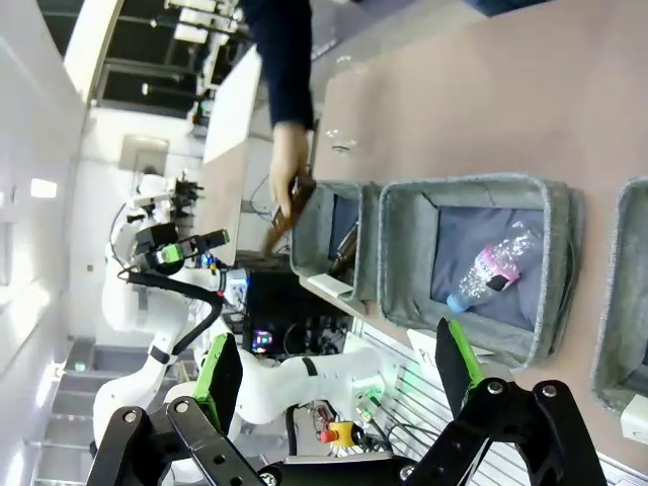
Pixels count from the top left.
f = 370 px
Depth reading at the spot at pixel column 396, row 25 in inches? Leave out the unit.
83.5

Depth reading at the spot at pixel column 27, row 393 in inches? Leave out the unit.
104.8

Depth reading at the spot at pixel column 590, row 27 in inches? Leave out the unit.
13.2

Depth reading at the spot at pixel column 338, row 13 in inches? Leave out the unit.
112.0

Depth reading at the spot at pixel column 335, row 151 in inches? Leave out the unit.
36.5

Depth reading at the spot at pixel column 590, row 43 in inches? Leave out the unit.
13.4

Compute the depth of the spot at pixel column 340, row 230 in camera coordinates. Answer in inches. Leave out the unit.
34.6

